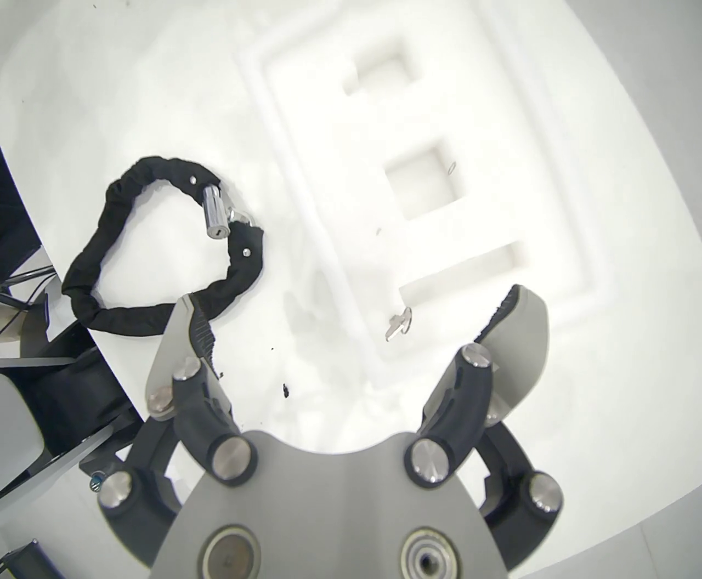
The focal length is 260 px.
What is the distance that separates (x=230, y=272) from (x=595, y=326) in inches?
13.75

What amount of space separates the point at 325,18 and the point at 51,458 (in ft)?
2.988

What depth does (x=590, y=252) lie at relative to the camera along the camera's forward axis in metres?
0.190

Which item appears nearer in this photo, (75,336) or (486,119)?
(486,119)

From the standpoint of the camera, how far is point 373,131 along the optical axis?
20.8 cm

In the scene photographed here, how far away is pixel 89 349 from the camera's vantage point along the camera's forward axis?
26.37 inches

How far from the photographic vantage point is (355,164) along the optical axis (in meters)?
0.211

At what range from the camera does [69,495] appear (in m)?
1.178

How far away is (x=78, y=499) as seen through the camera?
117.3 centimetres

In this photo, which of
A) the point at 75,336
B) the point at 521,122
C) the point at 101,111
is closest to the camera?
the point at 521,122

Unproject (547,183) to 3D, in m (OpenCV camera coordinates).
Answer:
(0.164, -0.076, 0.193)

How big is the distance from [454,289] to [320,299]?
0.126m

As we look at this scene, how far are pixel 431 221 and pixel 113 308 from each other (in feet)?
1.124

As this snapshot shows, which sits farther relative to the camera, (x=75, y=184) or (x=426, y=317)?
(x=75, y=184)

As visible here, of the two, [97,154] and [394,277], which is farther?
[97,154]

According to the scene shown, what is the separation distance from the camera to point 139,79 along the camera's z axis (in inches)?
10.54

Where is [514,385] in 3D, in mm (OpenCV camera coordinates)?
(57, 33, 81)

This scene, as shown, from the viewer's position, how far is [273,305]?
0.893 ft

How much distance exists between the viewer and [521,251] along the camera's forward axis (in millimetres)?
202

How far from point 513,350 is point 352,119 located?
20.3 centimetres

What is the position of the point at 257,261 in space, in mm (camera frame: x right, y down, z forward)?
(-79, -20, 259)

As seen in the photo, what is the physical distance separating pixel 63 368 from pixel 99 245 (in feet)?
1.807

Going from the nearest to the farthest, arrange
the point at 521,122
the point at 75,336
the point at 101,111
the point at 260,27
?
the point at 521,122 → the point at 260,27 → the point at 101,111 → the point at 75,336
